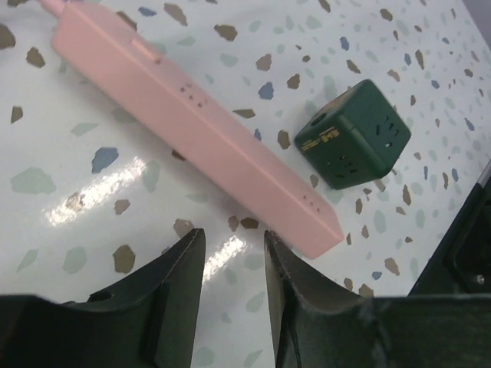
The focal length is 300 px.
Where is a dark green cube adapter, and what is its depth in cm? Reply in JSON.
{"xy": [354, 141], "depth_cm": 20.2}
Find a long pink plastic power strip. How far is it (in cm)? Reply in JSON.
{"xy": [93, 38], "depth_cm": 14.9}
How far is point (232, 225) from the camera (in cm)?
20.6
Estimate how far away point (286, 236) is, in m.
0.192
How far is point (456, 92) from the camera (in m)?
0.385
